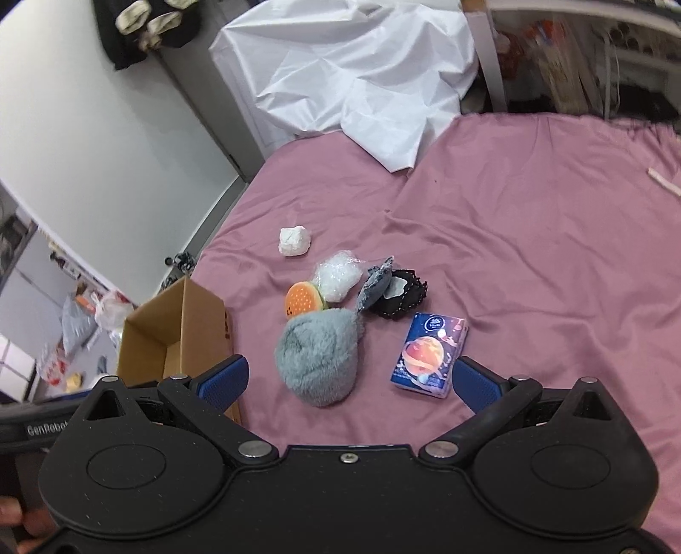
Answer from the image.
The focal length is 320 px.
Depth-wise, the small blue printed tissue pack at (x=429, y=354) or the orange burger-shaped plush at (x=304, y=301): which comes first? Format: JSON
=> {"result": "small blue printed tissue pack"}
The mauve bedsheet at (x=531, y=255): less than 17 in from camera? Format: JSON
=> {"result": true}
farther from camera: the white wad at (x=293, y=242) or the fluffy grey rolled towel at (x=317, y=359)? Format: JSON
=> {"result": "white wad"}
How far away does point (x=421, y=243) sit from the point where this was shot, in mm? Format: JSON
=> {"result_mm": 370}
